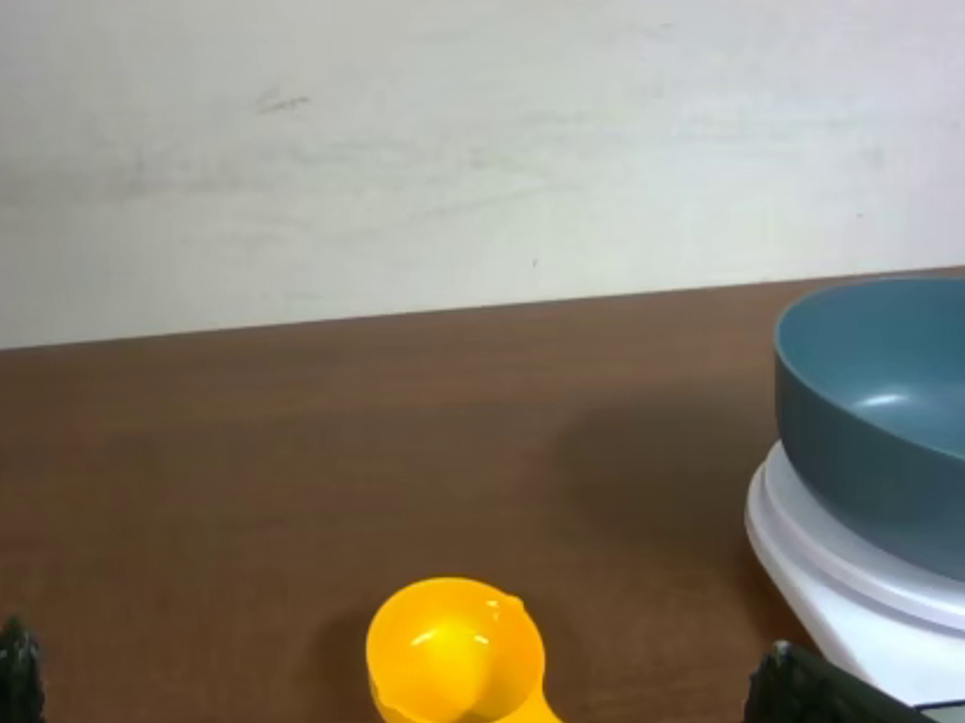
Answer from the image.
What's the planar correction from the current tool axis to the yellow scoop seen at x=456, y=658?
Right 0.8 inches and down 5.7 inches.
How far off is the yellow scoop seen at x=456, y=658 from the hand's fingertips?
Approximately 8.4 inches.
